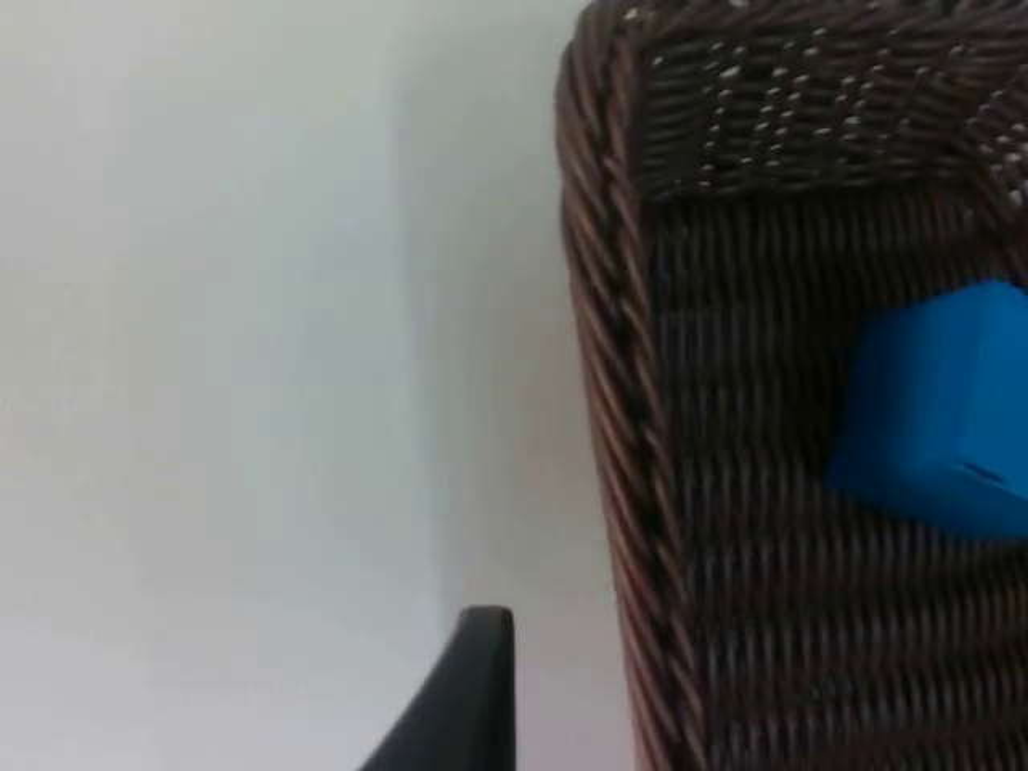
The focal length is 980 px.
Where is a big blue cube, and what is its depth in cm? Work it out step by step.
Position in the image: (934, 437)
Endpoints: (927, 301), (927, 521)
Apparent span = 521 - 301 = 220 px
True span ~ 5.8 cm
Distance from the camera = focal length * true span / apparent span = 980 * 5.8 / 220 = 25.8 cm
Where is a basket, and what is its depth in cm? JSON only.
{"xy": [791, 169], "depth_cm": 28.1}
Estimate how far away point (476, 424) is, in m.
0.268
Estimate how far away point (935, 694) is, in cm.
28.2
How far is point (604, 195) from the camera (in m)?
0.208
